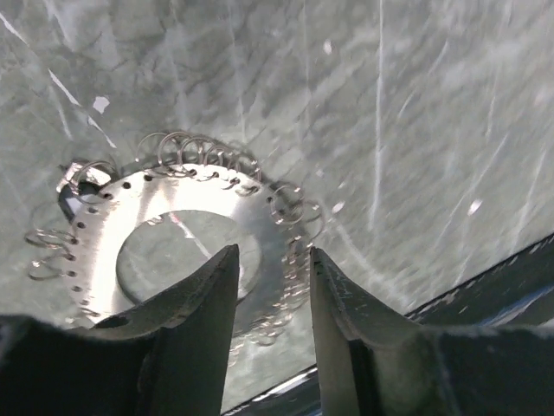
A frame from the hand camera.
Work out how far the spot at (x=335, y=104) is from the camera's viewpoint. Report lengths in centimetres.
Roughly 20.0 cm.
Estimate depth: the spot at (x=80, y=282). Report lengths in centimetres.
Roughly 22.1 cm.
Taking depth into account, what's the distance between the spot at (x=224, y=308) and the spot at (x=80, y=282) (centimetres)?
Roughly 14.2 cm.
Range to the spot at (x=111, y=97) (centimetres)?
Roughly 17.4 cm.
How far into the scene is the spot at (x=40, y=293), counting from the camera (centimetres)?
Roughly 21.9 cm.
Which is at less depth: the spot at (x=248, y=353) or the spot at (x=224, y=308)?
The spot at (x=224, y=308).
